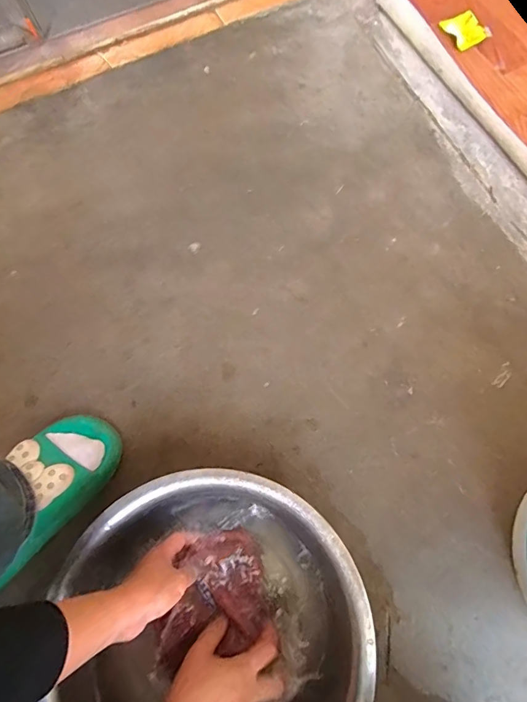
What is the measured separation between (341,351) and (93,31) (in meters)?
0.758

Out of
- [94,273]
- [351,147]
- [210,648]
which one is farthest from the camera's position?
[351,147]

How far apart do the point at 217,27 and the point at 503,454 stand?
96.9cm

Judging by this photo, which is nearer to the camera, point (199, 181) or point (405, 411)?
point (405, 411)

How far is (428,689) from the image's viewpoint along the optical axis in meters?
0.514

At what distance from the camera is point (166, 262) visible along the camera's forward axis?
0.661m

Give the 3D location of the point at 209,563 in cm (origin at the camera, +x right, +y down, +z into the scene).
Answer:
(-6.6, 26.0, 51.1)

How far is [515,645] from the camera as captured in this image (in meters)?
0.524

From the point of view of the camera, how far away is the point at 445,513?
0.560m

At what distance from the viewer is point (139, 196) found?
0.691 m

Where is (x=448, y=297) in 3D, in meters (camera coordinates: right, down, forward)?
(0.295, -0.086, 0.644)

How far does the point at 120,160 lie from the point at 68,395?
0.411 metres

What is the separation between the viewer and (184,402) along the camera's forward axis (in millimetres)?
602

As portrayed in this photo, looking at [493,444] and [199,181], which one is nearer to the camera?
[493,444]

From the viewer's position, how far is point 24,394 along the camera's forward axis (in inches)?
24.51

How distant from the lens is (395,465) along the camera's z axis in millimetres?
577

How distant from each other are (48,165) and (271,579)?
0.751 meters

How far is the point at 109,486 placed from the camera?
56.7cm

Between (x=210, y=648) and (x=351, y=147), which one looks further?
(x=351, y=147)

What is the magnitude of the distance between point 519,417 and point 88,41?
999 millimetres

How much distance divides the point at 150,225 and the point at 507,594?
2.419ft

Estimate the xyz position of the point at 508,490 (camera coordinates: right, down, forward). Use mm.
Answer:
(343, 195, 570)

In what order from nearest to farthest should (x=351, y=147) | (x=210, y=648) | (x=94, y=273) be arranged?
(x=210, y=648) → (x=94, y=273) → (x=351, y=147)
